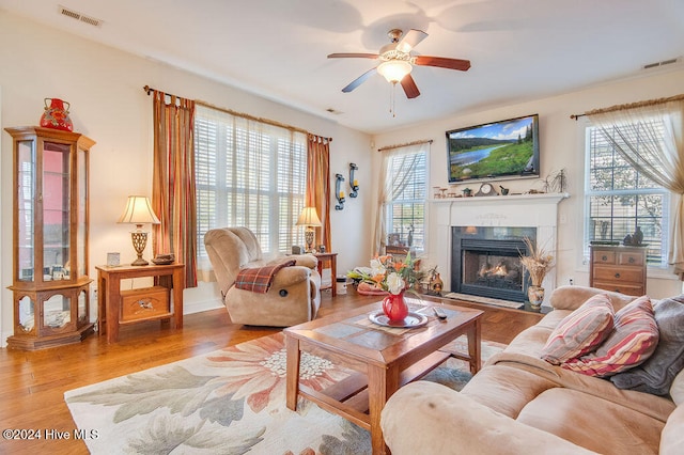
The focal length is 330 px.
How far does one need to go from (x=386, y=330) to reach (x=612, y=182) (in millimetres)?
3909

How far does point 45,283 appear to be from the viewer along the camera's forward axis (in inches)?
109

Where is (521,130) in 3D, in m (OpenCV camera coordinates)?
(2.45, -1.33, 4.56)

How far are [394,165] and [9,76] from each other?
4.99 m

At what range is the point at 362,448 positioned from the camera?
1.58 m

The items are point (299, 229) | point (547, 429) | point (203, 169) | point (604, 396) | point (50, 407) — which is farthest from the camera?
point (299, 229)

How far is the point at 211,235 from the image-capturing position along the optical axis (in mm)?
3441

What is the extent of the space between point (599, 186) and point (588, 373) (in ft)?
12.0

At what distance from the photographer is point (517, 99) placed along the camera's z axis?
4566 mm

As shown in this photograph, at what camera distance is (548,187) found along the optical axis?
4449mm

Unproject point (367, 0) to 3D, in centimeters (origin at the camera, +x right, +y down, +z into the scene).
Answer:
(19, -174, 255)

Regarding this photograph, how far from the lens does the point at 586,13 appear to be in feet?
8.79

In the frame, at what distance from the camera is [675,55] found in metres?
3.31

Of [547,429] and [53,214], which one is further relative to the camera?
[53,214]

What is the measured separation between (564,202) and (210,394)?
15.0 ft

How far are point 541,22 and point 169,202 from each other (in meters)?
3.96

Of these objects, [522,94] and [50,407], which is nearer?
[50,407]

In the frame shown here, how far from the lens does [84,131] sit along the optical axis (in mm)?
3195

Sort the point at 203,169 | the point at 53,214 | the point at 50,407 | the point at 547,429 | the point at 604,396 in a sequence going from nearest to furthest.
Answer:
the point at 547,429 → the point at 604,396 → the point at 50,407 → the point at 53,214 → the point at 203,169

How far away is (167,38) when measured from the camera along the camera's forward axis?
314 centimetres

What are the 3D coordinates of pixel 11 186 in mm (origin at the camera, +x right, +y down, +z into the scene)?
(-2825, -351, 2842)

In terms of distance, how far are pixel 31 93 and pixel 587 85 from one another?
5.88 metres

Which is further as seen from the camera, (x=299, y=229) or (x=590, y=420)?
(x=299, y=229)
